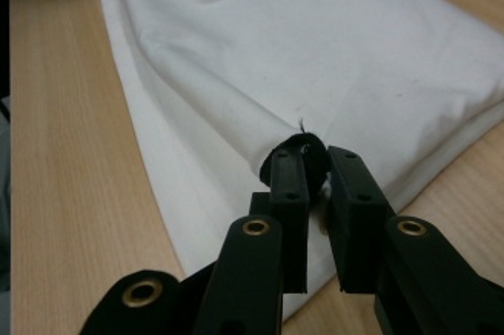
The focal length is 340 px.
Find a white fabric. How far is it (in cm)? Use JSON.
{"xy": [257, 48], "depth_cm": 21.5}
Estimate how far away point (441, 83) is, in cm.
16.6
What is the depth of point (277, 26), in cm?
22.2
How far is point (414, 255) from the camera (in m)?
0.061
